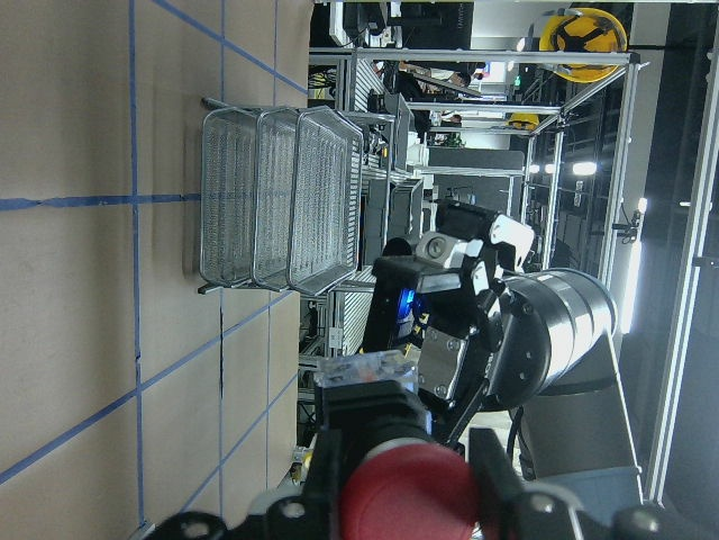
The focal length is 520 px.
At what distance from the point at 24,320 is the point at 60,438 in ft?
0.459

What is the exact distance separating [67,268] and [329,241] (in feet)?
1.588

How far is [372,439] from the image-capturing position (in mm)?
138

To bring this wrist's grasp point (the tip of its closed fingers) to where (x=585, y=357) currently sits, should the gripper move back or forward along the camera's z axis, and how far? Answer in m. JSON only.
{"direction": "forward", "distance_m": 0.202}

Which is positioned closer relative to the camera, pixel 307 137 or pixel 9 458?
pixel 9 458

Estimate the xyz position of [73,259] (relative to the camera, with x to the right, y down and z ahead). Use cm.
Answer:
(-29.3, -1.3, 52.9)

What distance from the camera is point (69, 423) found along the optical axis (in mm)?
544

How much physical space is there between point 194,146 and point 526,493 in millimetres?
727

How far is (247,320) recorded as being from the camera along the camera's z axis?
3.307 feet

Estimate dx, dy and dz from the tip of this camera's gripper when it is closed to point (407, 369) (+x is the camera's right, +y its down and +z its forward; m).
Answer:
(0.003, -0.024, 0.017)

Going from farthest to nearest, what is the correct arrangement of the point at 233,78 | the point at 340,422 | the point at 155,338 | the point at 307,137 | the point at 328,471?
the point at 233,78 > the point at 307,137 > the point at 155,338 > the point at 340,422 > the point at 328,471

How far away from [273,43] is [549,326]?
3.002ft

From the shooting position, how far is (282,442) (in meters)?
1.313

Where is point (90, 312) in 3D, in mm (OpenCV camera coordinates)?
(-293, 43, 561)

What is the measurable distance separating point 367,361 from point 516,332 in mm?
119

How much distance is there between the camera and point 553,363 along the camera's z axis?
0.275m

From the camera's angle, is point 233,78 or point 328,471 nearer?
point 328,471

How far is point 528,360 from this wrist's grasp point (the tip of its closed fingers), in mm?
132

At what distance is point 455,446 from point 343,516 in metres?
0.116

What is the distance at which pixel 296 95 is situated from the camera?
1168 mm

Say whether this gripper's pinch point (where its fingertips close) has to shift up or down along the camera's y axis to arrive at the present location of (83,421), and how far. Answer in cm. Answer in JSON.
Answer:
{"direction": "down", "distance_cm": 10.5}

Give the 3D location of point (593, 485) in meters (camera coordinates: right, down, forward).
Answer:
(0.159, 0.146, 0.357)

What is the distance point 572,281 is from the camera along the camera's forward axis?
14.67 inches

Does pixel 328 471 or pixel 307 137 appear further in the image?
pixel 307 137

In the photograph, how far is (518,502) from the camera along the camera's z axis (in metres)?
0.112

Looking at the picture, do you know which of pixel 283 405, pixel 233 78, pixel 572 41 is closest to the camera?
pixel 233 78

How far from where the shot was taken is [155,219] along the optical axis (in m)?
0.667
